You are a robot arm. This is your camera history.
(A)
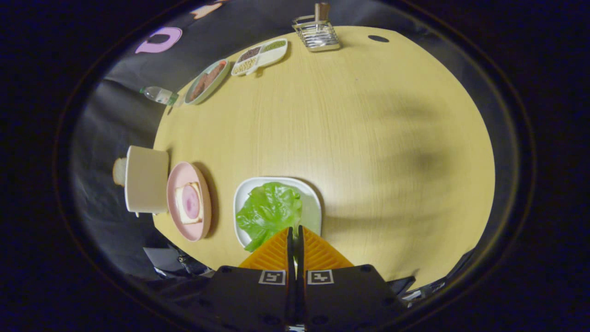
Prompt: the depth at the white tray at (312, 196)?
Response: about 0.194 meters

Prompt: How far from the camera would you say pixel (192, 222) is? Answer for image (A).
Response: about 0.274 meters

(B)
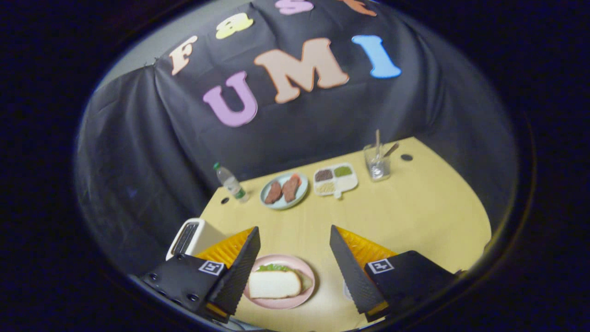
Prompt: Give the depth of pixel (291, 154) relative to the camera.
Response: about 0.799 meters

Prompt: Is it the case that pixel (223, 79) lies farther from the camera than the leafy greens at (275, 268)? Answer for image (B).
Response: yes

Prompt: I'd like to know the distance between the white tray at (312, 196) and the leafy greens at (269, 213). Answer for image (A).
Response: about 0.060 meters

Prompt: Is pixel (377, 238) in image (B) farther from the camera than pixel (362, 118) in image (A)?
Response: yes

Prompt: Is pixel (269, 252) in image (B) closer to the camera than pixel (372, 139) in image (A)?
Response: no

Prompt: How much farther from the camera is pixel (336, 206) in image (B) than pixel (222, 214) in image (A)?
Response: 0.205 meters

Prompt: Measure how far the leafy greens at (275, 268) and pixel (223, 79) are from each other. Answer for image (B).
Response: about 0.921 meters

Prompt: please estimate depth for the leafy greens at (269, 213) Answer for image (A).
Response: about 0.173 meters

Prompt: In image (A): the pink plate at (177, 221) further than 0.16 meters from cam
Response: yes

